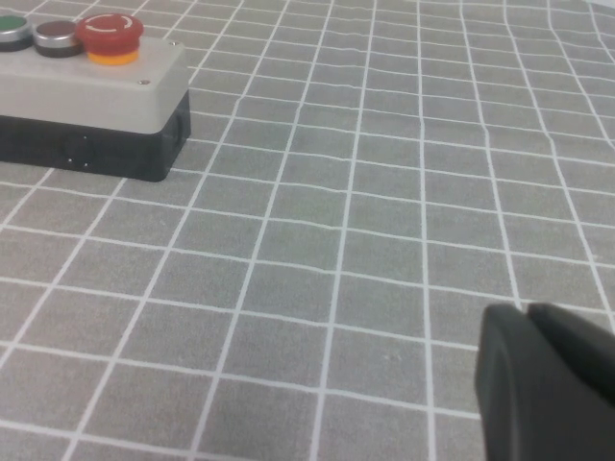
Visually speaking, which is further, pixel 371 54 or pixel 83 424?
pixel 371 54

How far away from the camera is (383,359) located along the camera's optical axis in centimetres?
27.7

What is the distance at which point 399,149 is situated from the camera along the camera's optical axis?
1.396 feet

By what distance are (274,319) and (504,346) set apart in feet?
0.67

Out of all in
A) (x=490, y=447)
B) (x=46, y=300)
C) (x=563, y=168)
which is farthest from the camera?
(x=563, y=168)

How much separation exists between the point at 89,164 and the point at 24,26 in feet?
0.30

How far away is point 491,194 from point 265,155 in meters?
0.16

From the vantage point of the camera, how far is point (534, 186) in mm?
397

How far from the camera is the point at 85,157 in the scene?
0.37m

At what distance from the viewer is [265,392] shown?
0.26 m

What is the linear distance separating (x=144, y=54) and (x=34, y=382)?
0.21m

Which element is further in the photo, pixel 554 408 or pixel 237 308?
pixel 237 308

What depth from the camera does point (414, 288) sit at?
1.033 feet

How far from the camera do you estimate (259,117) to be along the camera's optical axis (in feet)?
1.48

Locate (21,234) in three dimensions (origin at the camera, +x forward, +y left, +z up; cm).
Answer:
(33.2, 15.7, 0.1)

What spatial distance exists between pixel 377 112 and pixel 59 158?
240 millimetres

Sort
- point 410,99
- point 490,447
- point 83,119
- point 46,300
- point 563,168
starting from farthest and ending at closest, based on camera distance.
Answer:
point 410,99, point 563,168, point 83,119, point 46,300, point 490,447

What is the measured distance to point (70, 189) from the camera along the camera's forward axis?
36.7 cm

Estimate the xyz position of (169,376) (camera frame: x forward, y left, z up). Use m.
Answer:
(0.264, 0.059, -0.063)

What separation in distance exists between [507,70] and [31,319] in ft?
1.51

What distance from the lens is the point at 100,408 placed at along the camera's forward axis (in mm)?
250

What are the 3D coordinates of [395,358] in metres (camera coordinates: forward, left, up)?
(0.277, -0.046, -0.058)

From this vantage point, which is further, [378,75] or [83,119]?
[378,75]
